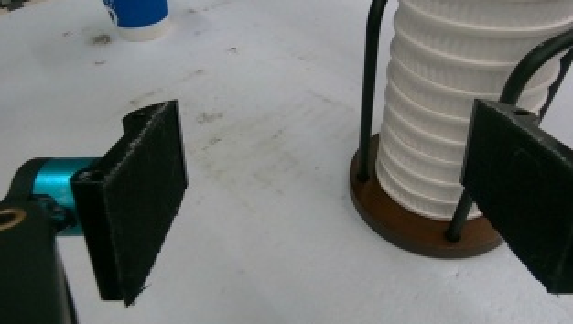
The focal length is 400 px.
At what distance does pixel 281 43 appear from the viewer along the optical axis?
0.414m

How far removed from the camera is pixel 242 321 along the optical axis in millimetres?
204

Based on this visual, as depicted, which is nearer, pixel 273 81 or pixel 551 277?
pixel 551 277

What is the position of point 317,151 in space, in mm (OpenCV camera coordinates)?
(23, -8, 291)

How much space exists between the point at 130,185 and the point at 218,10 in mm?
453

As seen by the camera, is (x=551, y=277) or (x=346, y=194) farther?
(x=346, y=194)

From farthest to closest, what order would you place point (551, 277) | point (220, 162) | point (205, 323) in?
1. point (220, 162)
2. point (205, 323)
3. point (551, 277)

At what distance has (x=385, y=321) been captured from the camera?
199mm

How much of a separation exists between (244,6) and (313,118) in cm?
24.6

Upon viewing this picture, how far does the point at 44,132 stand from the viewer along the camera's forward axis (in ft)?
1.070

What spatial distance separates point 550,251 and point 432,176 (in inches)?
5.22

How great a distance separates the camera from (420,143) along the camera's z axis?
20.0 centimetres

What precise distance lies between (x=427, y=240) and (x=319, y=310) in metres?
0.070

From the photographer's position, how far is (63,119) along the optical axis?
33.7 centimetres

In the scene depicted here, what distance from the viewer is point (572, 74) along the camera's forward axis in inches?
13.56

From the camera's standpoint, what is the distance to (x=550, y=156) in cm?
7.6

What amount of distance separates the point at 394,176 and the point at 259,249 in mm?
89

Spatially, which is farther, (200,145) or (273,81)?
(273,81)

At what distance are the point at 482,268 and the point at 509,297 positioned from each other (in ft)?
0.062

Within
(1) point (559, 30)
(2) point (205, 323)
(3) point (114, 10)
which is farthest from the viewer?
(3) point (114, 10)

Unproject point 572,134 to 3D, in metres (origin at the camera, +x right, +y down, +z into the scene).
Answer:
(0.212, -0.020, 0.289)

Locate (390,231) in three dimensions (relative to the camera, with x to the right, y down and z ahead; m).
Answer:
(0.059, 0.039, 0.225)

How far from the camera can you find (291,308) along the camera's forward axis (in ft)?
0.678
